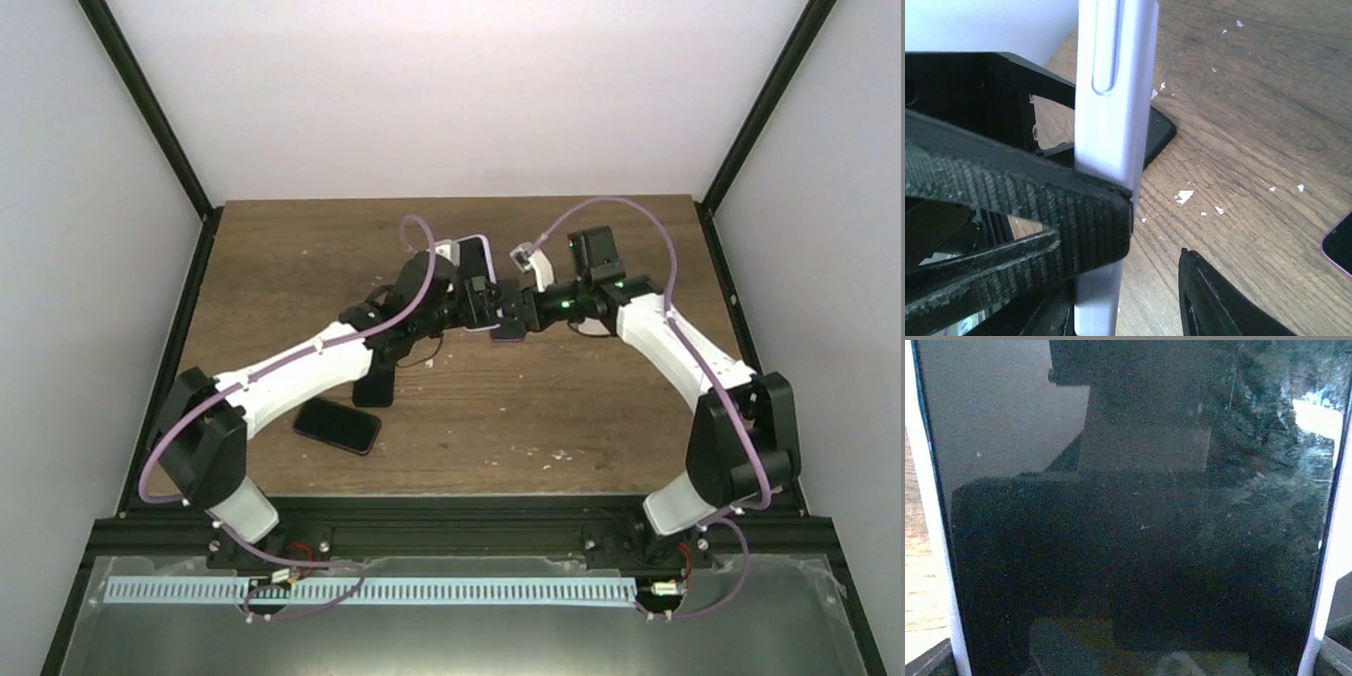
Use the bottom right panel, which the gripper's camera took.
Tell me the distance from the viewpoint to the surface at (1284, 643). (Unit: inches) Around 3.1 inches.
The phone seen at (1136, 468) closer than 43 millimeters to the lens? No.
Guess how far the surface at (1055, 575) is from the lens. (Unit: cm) Around 7.5 centimeters.
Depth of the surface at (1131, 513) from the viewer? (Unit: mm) Around 72 millimeters.
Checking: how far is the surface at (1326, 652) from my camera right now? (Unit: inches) Around 3.1 inches.
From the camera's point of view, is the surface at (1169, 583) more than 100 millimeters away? No.
